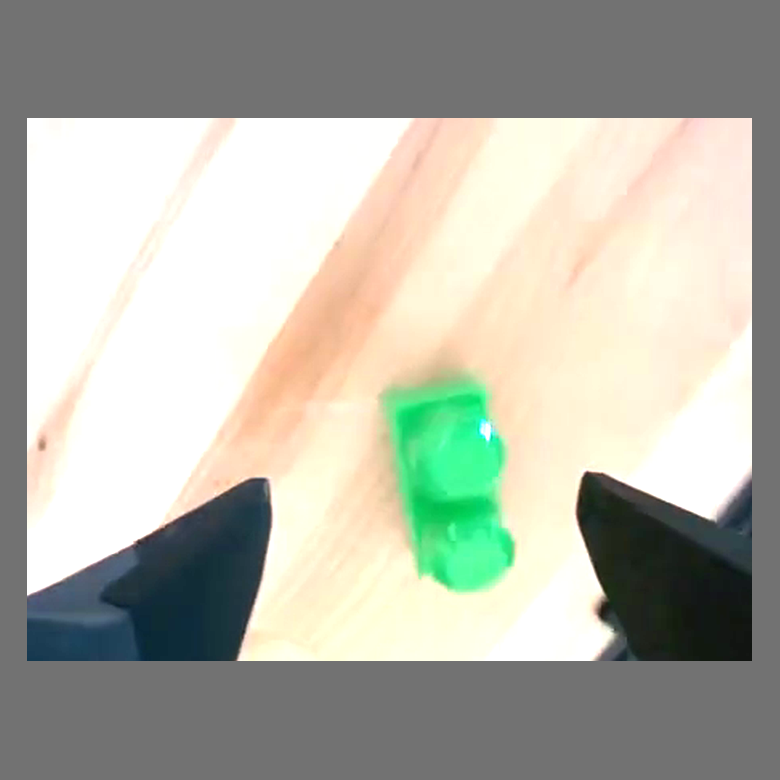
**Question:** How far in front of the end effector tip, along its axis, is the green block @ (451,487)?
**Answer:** 44mm ahead.

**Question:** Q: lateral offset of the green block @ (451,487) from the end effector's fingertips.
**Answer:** Best guess: 13mm right.

